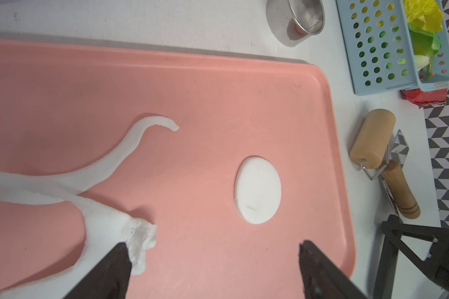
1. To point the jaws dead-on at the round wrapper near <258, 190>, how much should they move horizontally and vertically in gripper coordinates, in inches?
right 2.6 in / down 3.3 in
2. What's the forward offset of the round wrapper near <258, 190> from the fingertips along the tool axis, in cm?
11.4 cm
